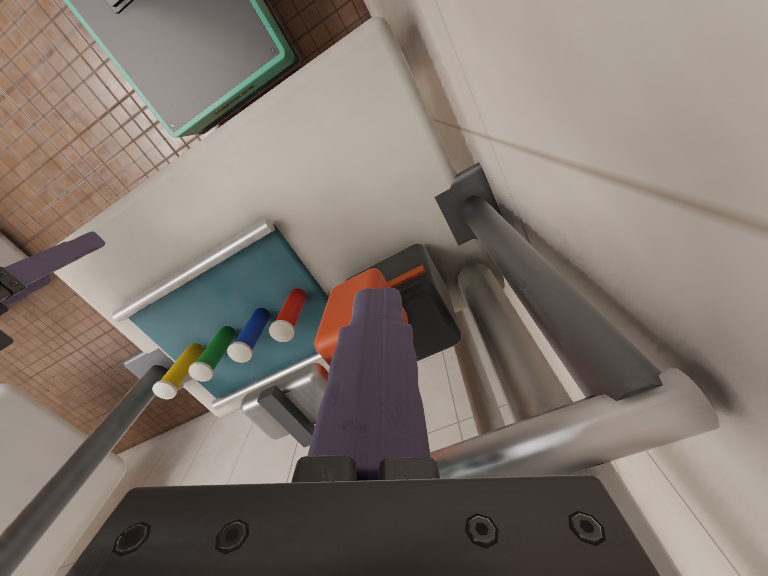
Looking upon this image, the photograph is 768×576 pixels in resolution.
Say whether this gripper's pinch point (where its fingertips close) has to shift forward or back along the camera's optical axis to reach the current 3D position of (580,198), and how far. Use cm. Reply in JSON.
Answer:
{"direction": "forward", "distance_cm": 2.4}

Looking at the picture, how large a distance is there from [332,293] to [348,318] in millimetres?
70

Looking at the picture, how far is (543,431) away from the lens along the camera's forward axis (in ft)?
0.524

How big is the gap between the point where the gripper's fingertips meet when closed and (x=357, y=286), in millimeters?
153

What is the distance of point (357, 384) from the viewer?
0.098 metres

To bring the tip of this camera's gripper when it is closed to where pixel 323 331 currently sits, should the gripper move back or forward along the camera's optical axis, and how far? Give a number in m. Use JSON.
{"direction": "forward", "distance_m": 0.112}

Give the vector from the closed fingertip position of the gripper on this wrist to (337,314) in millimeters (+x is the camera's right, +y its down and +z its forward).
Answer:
(-37, 15, 124)

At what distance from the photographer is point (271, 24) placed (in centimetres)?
83.2

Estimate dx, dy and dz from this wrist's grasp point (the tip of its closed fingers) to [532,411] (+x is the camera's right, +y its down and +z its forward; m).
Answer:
(0.120, 0.090, 0.101)

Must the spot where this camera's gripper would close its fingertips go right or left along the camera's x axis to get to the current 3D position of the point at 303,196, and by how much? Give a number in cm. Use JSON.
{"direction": "left", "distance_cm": 10.6}

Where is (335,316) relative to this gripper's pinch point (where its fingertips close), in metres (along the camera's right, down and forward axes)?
(-0.039, 0.017, 0.123)

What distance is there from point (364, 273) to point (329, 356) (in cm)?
9.5

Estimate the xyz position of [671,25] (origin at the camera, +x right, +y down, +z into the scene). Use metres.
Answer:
(0.073, -0.067, 0.087)

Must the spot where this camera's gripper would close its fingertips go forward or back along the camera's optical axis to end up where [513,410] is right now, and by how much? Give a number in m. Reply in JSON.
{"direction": "forward", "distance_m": 0.121}

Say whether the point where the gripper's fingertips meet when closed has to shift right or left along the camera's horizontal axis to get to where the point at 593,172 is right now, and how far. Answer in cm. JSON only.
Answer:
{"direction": "right", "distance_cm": 10.3}

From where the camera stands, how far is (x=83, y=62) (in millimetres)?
1062

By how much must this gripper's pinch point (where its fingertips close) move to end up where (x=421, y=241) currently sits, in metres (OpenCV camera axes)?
(0.056, -0.074, 0.320)

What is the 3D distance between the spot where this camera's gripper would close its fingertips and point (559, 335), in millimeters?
113

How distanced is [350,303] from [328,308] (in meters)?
0.028

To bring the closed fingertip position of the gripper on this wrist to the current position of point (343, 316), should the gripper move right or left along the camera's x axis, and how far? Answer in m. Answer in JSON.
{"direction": "left", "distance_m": 0.031}
